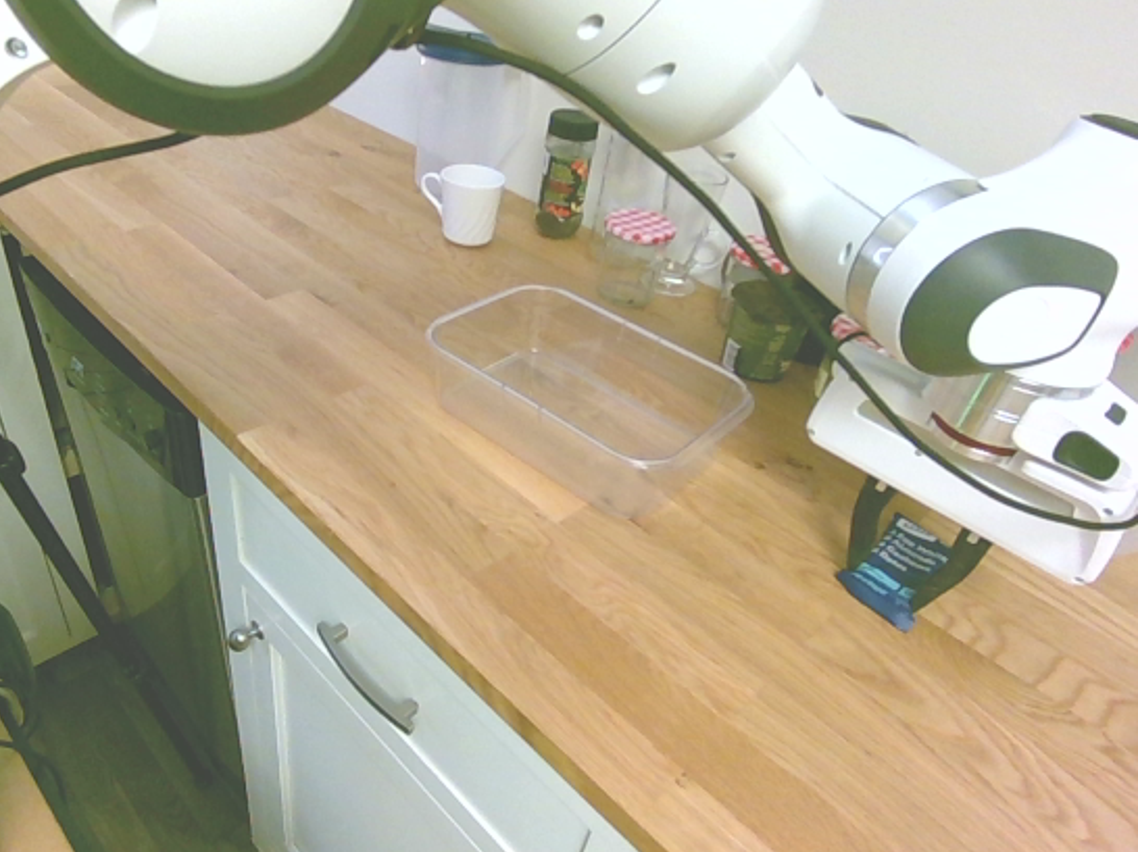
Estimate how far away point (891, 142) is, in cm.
45.9
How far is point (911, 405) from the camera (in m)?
0.54
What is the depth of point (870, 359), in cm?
56.0
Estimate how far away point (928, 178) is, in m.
0.42
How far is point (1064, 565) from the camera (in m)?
0.50
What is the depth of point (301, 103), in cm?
20.3
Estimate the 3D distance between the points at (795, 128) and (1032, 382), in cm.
19.8
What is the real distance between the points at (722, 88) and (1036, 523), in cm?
38.3
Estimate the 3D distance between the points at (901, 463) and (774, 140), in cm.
25.0
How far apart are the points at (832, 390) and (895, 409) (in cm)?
4.3
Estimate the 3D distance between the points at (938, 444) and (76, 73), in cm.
53.7
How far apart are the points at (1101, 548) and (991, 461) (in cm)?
7.5
